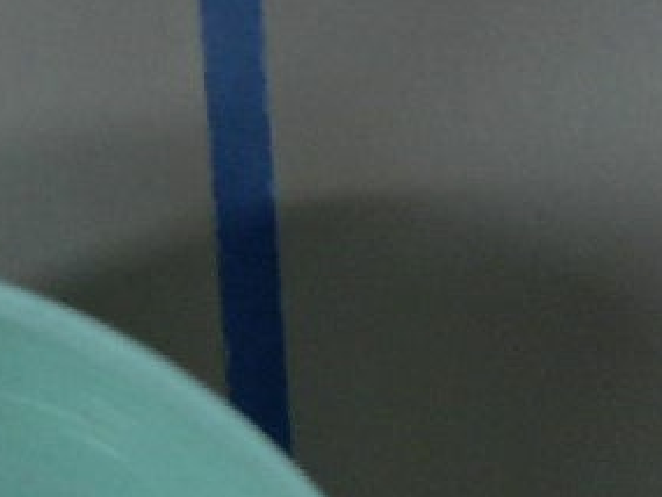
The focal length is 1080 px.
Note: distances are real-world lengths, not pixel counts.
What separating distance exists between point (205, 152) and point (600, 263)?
6.4cm

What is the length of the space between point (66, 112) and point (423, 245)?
0.197ft

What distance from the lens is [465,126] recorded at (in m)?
0.171

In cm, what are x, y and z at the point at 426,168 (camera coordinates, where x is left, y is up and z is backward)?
(-1.5, 1.2, -17.1)

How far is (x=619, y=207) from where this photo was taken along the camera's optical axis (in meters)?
0.171

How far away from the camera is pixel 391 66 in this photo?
0.171 m

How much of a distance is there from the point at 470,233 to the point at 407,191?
0.012 m

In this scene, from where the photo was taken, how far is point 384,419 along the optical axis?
0.172m

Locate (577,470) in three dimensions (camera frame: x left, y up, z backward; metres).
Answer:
(-0.040, -0.036, -0.173)

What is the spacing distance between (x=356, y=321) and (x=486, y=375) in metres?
0.022

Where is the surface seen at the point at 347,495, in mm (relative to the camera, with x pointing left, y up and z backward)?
(-3, -40, -173)

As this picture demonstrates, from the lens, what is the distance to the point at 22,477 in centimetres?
16.7

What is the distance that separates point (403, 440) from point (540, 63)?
0.205 feet

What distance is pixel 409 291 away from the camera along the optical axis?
0.172m

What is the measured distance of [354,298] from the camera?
0.172 m

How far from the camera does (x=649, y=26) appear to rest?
170 mm

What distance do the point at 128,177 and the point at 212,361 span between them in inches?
1.26

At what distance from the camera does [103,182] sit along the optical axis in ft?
0.562
